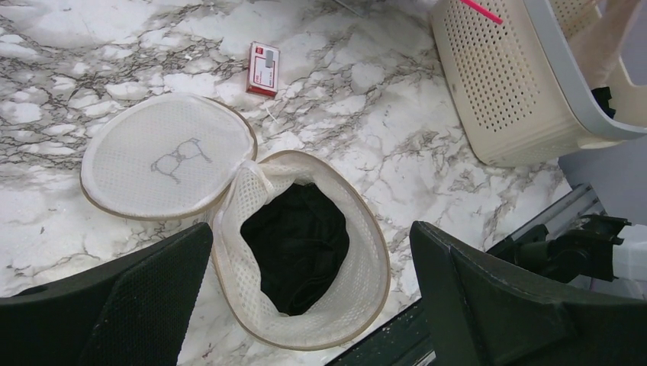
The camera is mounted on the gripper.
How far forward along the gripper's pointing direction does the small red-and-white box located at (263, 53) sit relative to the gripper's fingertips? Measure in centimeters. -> 33.1 centimeters in the pointing direction.
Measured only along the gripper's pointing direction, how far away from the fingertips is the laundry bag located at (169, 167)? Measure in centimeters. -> About 14.8 centimeters along the axis.
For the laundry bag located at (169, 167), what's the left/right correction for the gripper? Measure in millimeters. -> Best guess: 149 millimeters to the left.
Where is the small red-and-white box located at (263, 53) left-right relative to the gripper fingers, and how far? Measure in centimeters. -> Roughly 7.2 centimeters to the left for the small red-and-white box located at (263, 53).
